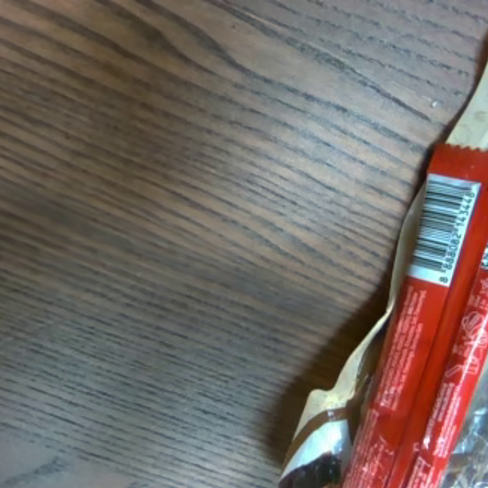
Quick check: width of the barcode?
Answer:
1.3 cm
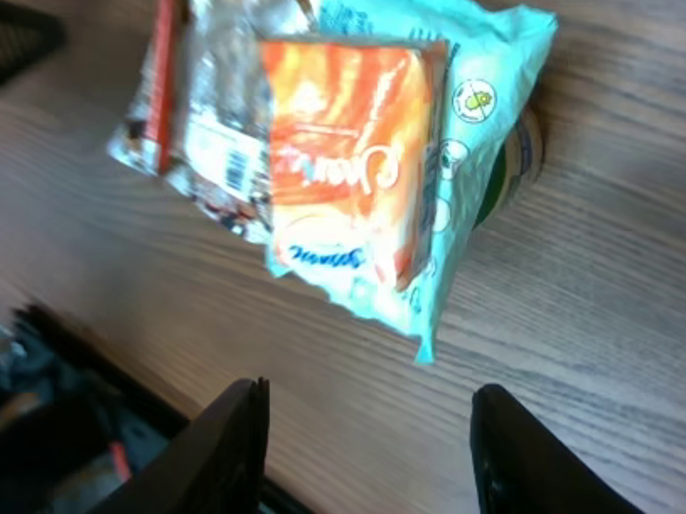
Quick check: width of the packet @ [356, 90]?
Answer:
5.1 cm
